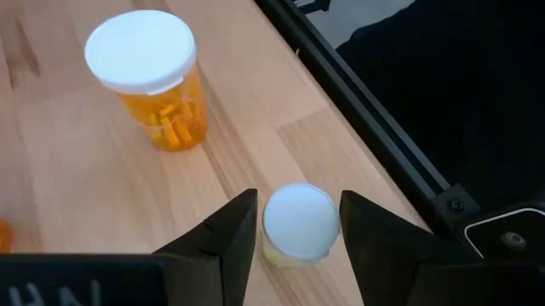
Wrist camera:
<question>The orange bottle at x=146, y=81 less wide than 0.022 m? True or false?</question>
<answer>false</answer>
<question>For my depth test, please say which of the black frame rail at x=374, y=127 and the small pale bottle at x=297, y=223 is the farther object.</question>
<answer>the black frame rail</answer>
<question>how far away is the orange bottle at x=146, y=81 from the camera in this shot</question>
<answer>around 0.115 m</answer>
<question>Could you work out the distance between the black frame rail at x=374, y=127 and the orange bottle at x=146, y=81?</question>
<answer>around 0.140 m</answer>
